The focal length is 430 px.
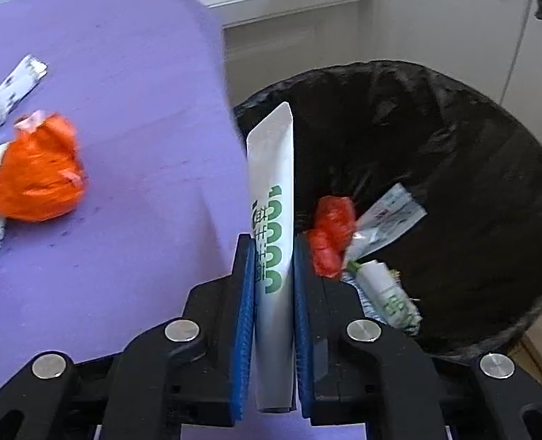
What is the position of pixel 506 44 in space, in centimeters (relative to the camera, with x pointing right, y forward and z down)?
(30.9, 46.2, -21.5)

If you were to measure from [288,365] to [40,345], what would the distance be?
97 millimetres

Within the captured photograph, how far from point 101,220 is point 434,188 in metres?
0.290

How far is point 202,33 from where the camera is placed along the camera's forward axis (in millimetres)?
279

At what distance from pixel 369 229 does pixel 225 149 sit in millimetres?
223

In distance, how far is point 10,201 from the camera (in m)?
0.152

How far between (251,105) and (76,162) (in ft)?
0.627

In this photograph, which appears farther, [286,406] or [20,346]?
[20,346]

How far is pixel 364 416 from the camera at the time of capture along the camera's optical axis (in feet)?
0.236

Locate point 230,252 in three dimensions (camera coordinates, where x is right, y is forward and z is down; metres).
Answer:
(-0.015, 0.160, 0.012)

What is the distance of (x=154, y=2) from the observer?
31.1cm

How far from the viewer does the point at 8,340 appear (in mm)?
141

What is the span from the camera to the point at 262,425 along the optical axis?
0.120m

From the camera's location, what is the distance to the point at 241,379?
0.252 ft

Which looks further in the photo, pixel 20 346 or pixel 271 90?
pixel 271 90

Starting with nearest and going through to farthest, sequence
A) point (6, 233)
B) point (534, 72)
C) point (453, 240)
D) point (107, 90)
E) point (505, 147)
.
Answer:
1. point (6, 233)
2. point (107, 90)
3. point (505, 147)
4. point (453, 240)
5. point (534, 72)

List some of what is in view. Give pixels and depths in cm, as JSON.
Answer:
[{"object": "black-lined trash bin", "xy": [503, 139], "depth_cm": 31.2}, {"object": "red scrap", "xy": [335, 231], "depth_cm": 37.6}]

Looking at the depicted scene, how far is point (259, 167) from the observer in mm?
133
